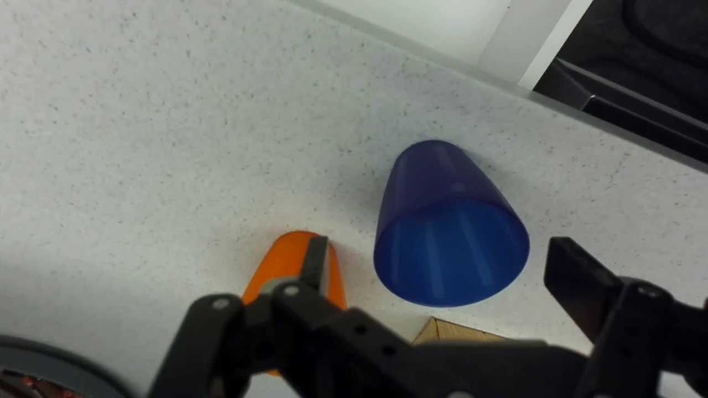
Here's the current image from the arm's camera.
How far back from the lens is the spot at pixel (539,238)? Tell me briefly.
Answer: Depth: 297 mm.
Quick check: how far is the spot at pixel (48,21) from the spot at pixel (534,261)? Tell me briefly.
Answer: Approximately 345 mm.
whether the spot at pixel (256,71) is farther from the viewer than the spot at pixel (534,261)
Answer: No
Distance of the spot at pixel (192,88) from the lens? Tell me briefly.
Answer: 232 mm or so.
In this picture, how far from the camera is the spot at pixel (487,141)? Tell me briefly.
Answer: About 249 mm from the camera.
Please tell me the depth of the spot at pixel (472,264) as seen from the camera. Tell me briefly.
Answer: The depth is 223 mm.
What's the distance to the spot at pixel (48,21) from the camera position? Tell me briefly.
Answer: The spot at pixel (48,21) sits about 216 mm away.
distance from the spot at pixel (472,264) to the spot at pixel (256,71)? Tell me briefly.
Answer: It comes to 160 mm.
